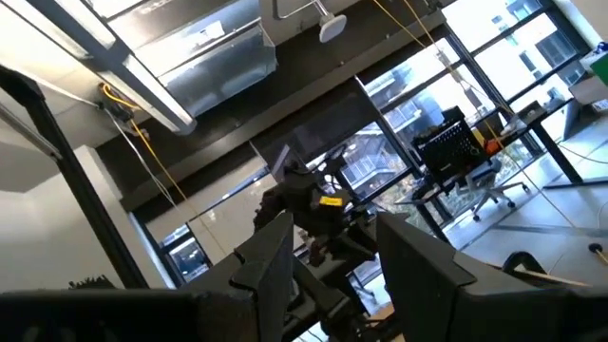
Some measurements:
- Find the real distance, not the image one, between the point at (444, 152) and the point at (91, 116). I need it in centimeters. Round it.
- Close to 335cm.
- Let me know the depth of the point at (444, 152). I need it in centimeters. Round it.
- I'd say 244cm.
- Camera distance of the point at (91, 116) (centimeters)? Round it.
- 308cm, roughly.
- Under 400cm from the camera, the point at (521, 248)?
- Yes.
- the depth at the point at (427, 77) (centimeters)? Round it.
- Around 384cm.
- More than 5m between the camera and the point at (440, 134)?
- No.
